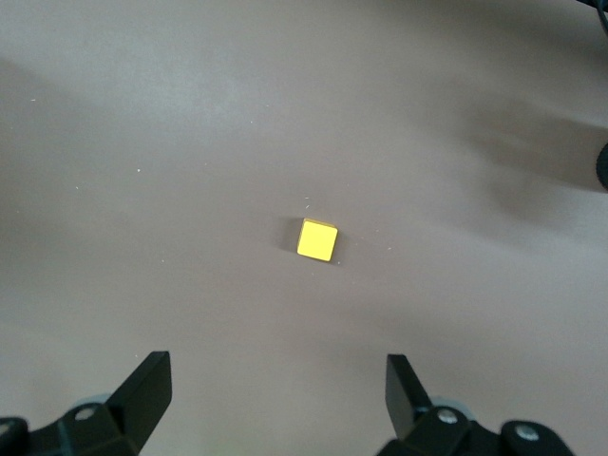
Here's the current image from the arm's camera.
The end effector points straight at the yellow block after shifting 1.2 inches to the right and 0.3 inches up.
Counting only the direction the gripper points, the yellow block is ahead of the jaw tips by 14.7 inches.
